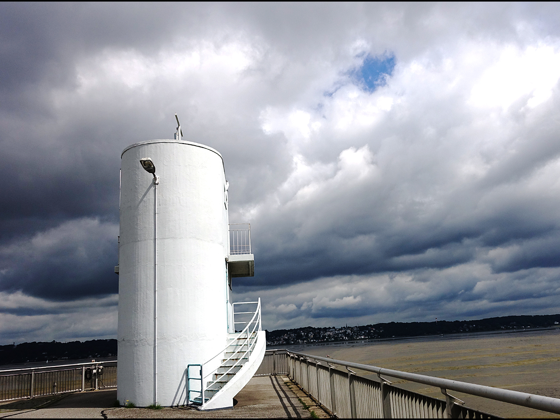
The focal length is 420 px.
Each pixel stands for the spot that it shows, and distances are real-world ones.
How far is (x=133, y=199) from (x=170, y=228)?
63.2 inches

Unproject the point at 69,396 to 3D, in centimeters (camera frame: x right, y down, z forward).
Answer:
(-779, 692, 1593)

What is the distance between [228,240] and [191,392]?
627 cm

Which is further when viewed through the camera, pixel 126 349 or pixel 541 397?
pixel 126 349

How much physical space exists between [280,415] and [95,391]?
11.5 metres

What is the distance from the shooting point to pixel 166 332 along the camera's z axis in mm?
12706

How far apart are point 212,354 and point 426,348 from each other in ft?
217

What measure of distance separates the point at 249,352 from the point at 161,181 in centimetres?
607

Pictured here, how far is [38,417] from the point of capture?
10.9 metres

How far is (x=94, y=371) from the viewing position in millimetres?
18271

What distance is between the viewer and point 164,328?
12723 millimetres

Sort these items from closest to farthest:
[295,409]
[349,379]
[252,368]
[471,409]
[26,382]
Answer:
1. [471,409]
2. [349,379]
3. [295,409]
4. [252,368]
5. [26,382]

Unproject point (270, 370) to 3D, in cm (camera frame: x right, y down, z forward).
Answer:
(-49, 797, 2108)

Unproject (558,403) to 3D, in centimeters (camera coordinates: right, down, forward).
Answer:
(165, 115, 247)

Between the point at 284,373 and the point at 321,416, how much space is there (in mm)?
12690

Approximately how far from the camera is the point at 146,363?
1253 cm

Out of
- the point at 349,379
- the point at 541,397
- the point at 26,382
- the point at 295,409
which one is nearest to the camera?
the point at 541,397

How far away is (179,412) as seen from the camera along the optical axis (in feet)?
37.0

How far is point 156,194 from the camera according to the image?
13646 millimetres

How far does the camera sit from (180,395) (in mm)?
12410

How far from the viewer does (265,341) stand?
13902 millimetres

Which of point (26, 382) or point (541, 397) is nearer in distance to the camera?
point (541, 397)

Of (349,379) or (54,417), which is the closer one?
(349,379)
